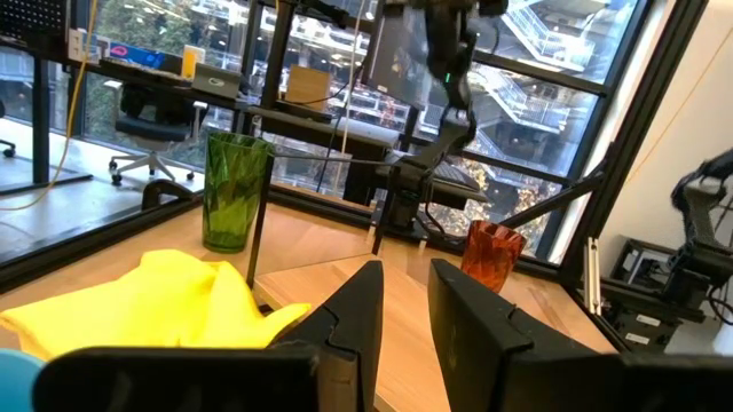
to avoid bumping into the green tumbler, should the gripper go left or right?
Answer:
Right
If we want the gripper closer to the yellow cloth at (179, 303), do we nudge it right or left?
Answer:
Left
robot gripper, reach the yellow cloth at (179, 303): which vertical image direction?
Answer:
Down
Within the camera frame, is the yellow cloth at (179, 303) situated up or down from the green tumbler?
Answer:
Down
